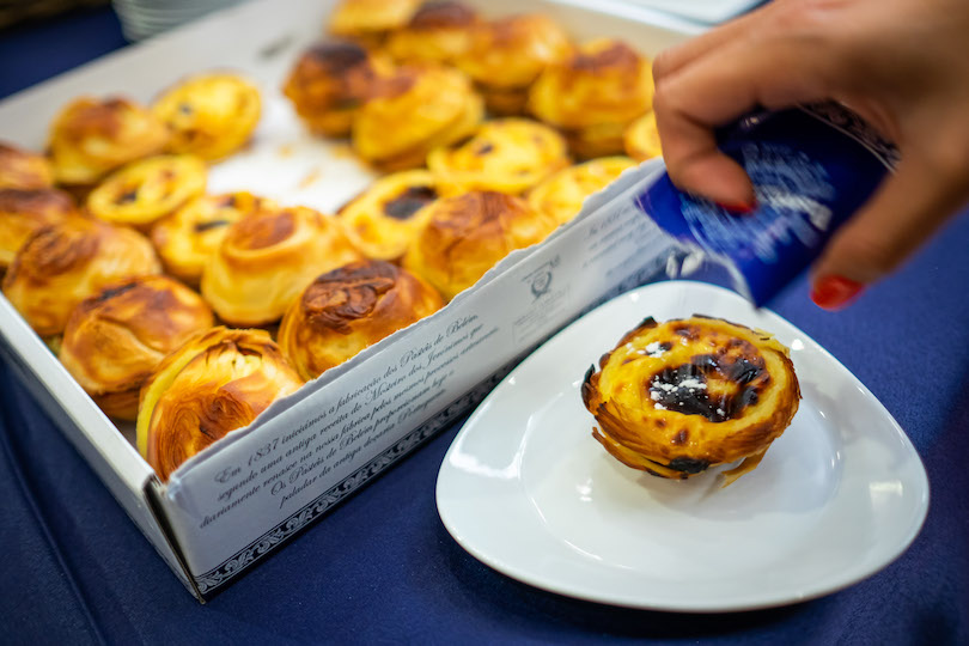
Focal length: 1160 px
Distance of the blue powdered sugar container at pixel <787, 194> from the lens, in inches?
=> 14.9 in.
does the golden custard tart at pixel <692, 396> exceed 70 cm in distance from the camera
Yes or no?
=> No.
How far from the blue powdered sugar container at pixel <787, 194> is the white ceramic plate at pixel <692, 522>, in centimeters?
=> 11.9 cm.
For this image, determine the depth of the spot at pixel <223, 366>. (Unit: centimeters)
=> 44.3 cm.
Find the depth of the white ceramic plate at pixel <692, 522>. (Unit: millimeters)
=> 408 mm.
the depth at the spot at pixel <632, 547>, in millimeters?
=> 404 mm.
